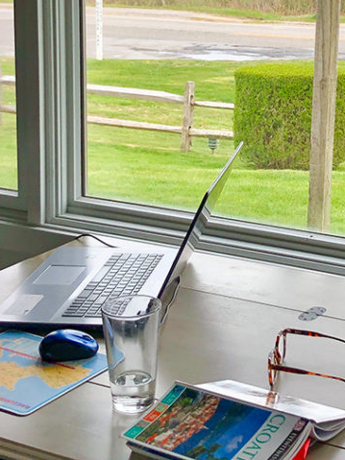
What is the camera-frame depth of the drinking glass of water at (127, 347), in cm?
141.0
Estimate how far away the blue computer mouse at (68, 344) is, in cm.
154.9
